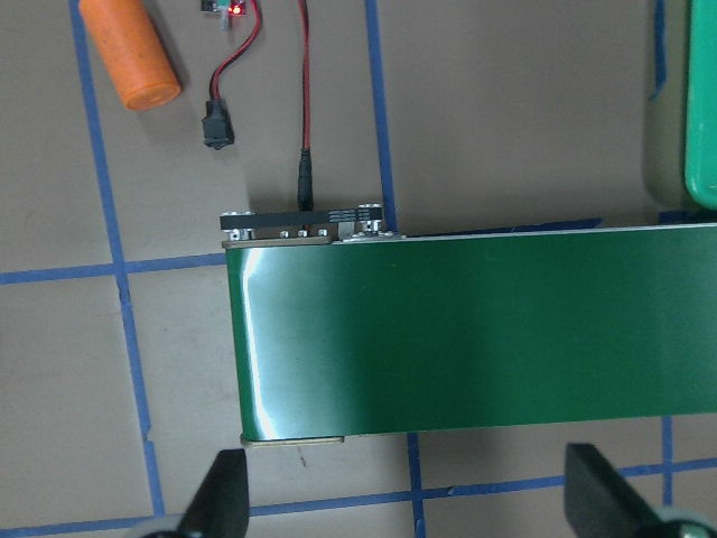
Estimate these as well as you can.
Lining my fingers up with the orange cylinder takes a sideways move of 194 millimetres to the left.
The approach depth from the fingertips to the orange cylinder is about 249 millimetres.
